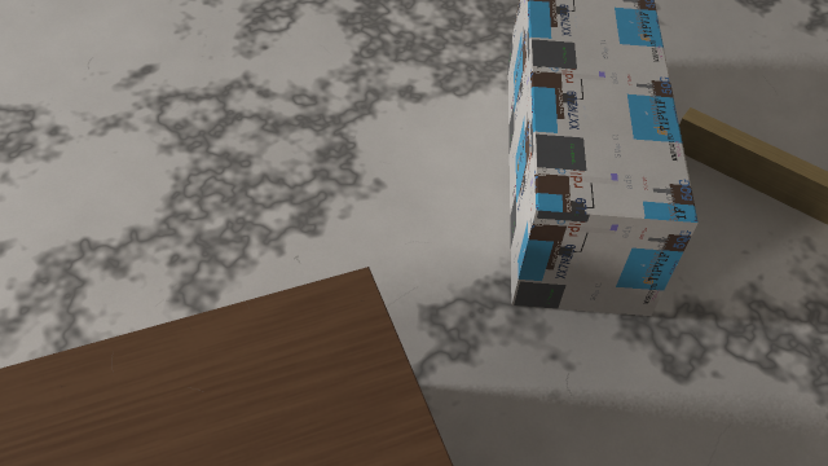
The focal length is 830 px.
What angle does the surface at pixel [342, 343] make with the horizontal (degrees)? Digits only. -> 0
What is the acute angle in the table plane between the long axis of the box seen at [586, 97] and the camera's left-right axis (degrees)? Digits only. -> 87
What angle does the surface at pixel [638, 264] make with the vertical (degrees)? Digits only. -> 0
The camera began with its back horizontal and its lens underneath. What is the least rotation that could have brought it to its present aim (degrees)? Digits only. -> 38
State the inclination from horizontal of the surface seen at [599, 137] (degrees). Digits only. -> 0
